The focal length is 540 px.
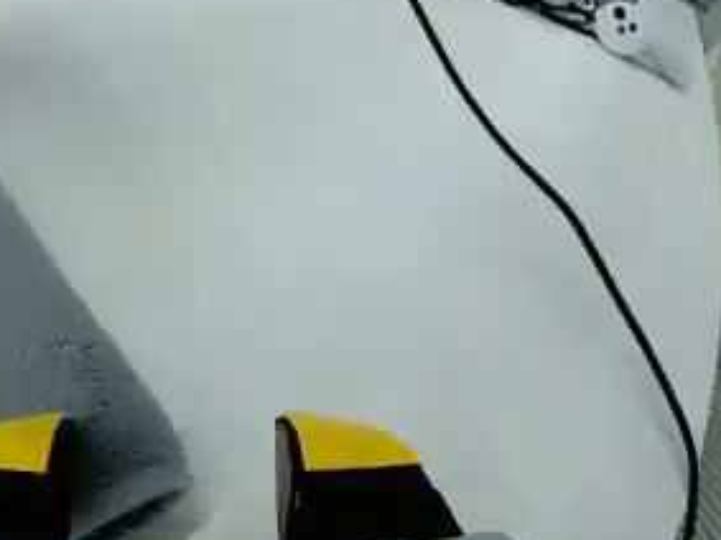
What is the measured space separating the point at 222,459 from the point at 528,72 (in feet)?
1.232

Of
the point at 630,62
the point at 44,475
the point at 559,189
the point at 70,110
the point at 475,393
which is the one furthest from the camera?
the point at 630,62

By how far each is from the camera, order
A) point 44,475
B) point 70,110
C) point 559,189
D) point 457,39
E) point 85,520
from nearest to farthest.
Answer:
point 44,475, point 85,520, point 70,110, point 559,189, point 457,39

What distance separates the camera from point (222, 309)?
0.573 ft

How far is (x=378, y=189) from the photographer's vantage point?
9.54 inches

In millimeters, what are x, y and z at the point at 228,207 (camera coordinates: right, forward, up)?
(-52, 206, 24)

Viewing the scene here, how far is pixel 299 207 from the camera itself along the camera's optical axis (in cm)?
21.9

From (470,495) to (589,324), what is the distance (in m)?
0.103

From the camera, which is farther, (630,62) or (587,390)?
(630,62)

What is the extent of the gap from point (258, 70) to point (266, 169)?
0.091 meters

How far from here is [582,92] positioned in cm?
41.1

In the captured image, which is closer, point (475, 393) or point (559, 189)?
point (475, 393)

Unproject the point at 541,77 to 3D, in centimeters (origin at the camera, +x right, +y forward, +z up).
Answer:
(15.5, 40.4, 14.4)

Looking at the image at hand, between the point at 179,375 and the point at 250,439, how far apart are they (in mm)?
29

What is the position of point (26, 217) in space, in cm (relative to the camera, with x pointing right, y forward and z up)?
(-12.0, 16.9, 1.6)

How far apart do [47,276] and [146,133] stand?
0.091 meters

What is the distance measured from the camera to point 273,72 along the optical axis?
0.287 metres

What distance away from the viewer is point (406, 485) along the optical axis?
3.74 inches

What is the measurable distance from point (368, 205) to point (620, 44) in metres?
0.459

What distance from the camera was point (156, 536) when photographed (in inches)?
4.77

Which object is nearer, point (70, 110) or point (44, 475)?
point (44, 475)

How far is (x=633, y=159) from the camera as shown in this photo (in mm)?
353

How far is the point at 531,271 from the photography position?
0.236 meters
